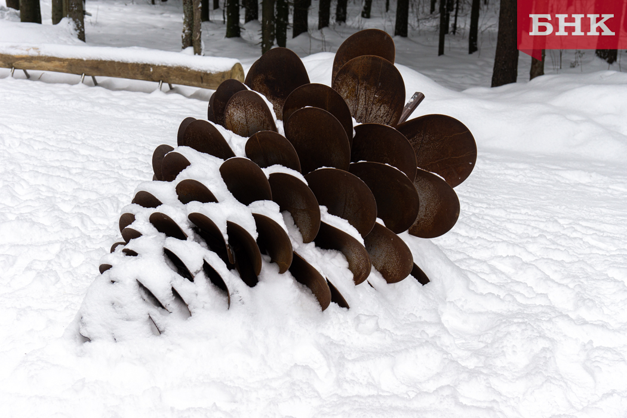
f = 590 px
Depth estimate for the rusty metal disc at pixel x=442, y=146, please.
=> 10.1 feet
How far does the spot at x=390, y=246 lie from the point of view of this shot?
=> 9.6 feet
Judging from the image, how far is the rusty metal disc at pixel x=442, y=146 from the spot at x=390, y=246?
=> 2.0 feet
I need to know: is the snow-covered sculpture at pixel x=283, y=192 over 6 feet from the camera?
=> Yes
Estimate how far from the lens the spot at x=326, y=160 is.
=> 9.2 feet
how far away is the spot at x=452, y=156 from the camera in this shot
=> 10.2 feet
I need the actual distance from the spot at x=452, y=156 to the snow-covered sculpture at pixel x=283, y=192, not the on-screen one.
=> 3.2 feet
